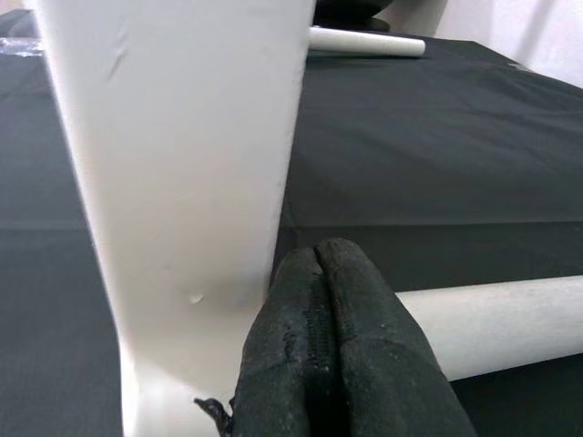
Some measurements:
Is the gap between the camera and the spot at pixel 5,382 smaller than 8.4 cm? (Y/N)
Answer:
N.
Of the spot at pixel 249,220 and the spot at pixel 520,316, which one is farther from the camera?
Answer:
From the camera's viewpoint, the farther of the spot at pixel 520,316 and the spot at pixel 249,220 is the spot at pixel 520,316.
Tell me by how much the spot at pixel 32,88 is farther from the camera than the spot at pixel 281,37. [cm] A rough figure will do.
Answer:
The camera's distance to the spot at pixel 32,88 is greater than its distance to the spot at pixel 281,37 by 32 cm.
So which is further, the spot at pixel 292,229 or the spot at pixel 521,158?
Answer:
Of the pair the spot at pixel 292,229 and the spot at pixel 521,158, the one farther out is the spot at pixel 521,158.
